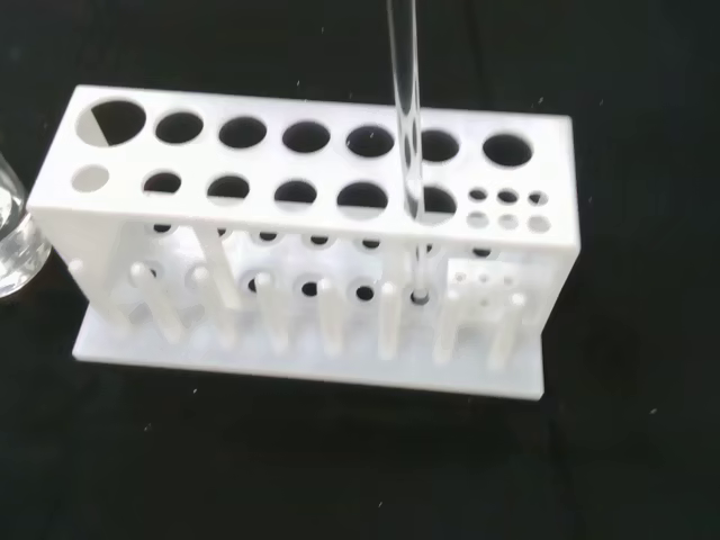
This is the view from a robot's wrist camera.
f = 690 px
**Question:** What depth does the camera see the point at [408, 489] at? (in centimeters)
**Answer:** Roughly 30.9 centimeters from the viewpoint.

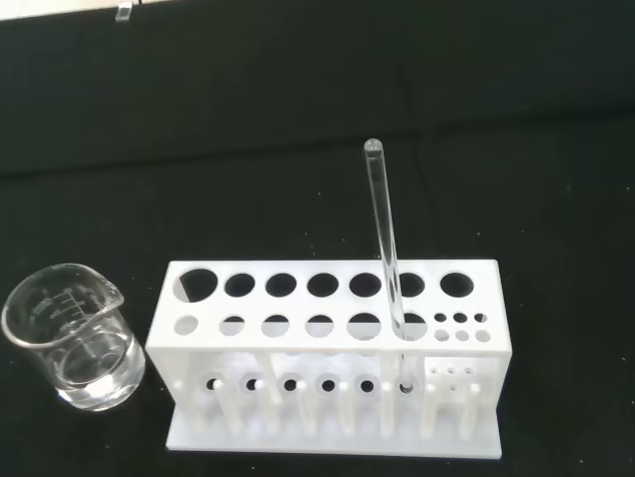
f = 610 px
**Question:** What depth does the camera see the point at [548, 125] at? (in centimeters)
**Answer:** Roughly 62.5 centimeters from the viewpoint.

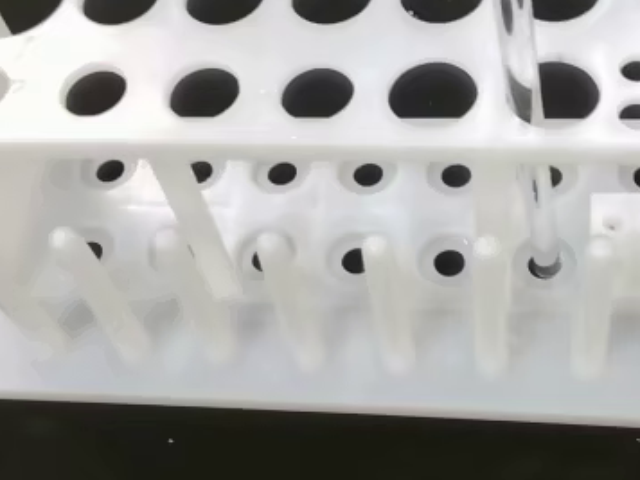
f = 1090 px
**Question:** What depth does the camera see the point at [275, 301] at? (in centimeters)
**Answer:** Roughly 29.2 centimeters from the viewpoint.

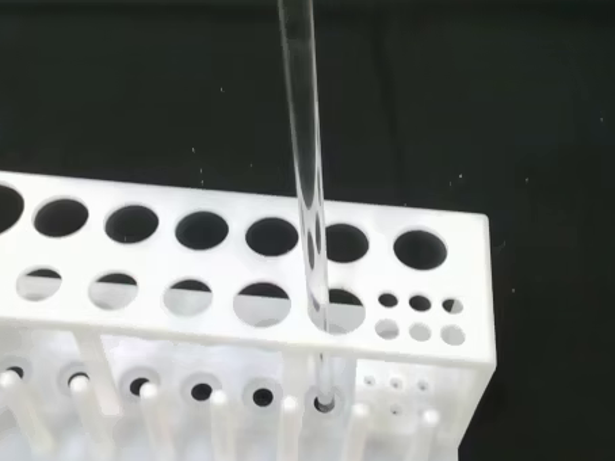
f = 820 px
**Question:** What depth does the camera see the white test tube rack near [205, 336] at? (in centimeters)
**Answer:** Roughly 30.0 centimeters from the viewpoint.

